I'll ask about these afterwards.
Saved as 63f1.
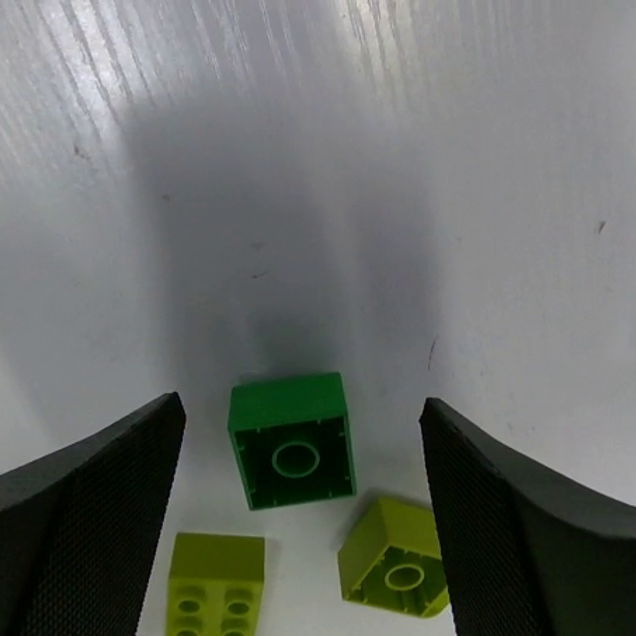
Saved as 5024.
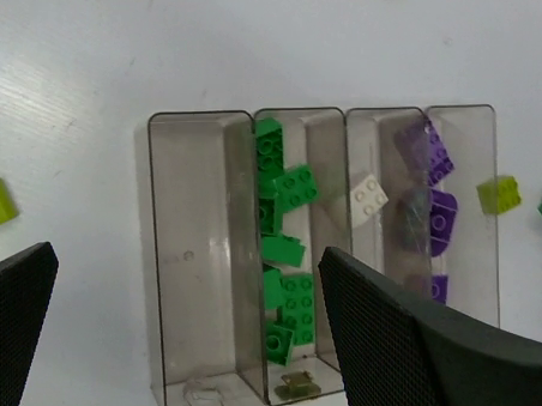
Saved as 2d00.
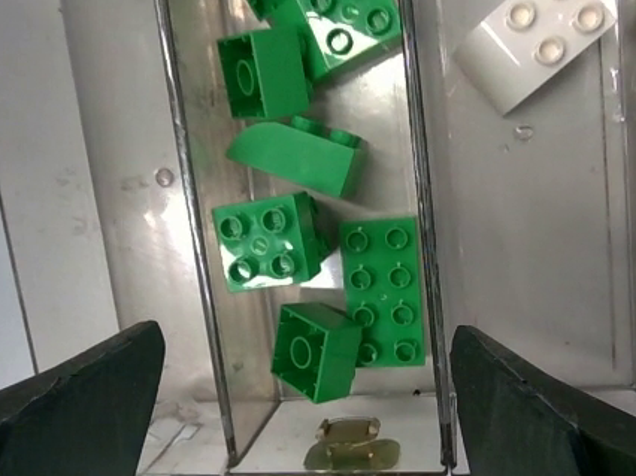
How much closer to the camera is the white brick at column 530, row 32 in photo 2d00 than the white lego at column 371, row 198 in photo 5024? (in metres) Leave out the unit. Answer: 0.217
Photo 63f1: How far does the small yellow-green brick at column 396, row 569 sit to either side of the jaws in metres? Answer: right: 0.032
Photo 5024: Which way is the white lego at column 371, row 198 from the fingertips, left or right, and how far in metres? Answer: right: 0.154
